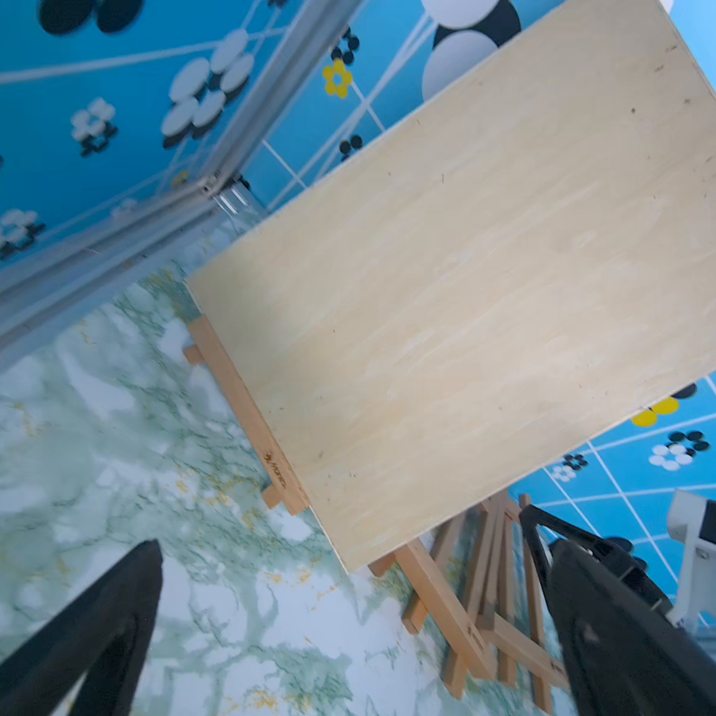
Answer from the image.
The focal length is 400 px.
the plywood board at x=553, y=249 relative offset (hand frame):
right: 6 inches, up: 0 inches, forward: 10 inches
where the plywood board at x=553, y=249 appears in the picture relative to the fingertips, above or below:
above
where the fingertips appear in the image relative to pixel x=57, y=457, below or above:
below
